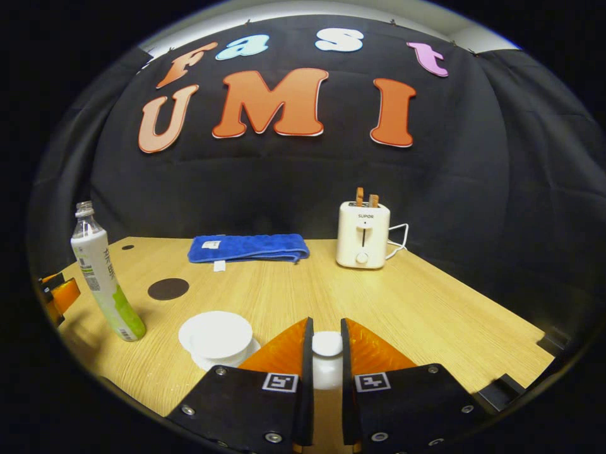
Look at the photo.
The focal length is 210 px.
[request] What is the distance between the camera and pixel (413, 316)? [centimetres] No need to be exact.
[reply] around 28 centimetres
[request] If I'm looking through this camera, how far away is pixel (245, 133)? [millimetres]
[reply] around 621 millimetres
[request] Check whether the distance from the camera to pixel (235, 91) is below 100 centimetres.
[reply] yep
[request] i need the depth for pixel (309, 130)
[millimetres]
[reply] around 628 millimetres
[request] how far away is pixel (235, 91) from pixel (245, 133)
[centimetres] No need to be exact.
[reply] around 22 centimetres
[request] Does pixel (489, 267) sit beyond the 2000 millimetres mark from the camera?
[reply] nope
